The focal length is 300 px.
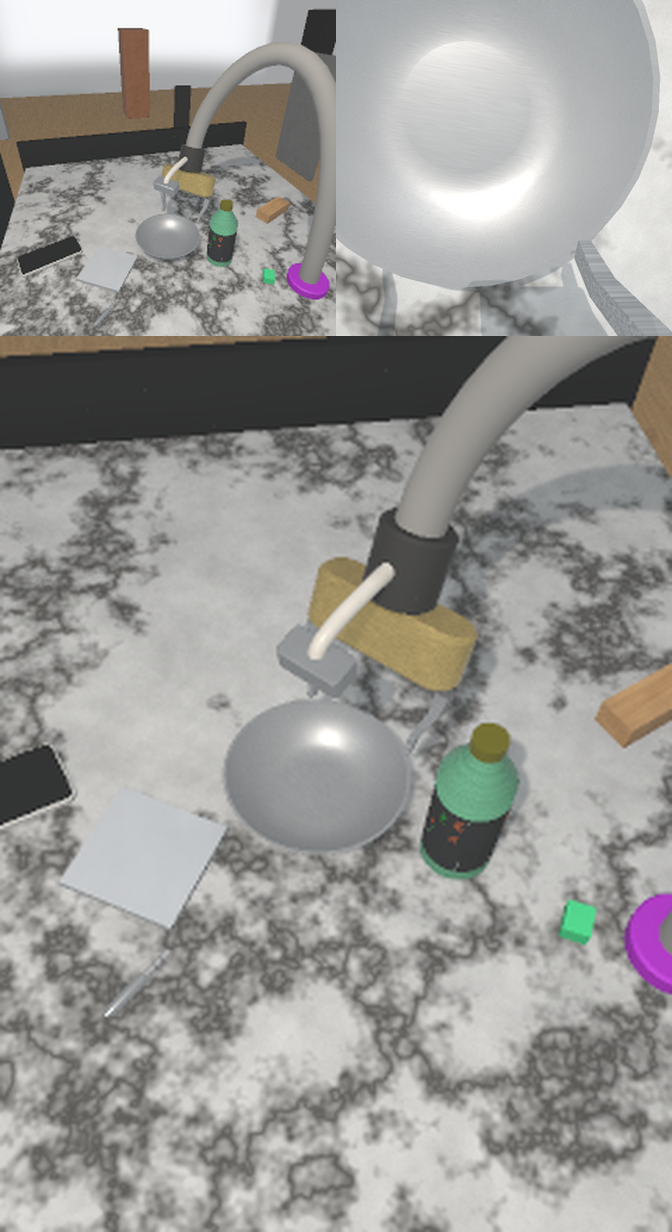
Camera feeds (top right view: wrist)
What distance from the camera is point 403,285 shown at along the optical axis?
0.186 metres

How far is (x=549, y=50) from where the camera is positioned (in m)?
0.162

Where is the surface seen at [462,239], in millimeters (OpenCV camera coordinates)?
(-23, 39, 163)

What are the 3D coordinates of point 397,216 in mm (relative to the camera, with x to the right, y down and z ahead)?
(-58, 26, 159)

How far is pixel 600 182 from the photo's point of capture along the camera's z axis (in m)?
0.156

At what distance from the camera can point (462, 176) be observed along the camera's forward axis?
0.568 ft

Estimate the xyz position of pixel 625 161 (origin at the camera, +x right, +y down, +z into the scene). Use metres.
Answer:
(0.057, -0.003, 0.149)

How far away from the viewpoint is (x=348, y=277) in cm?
18.2

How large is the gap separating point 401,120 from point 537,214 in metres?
0.091

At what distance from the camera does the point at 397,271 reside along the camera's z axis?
14.3 centimetres

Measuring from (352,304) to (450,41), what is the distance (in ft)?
0.561

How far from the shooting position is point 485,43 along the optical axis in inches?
6.38

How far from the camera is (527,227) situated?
0.539ft

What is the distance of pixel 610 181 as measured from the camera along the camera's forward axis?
15.3 centimetres
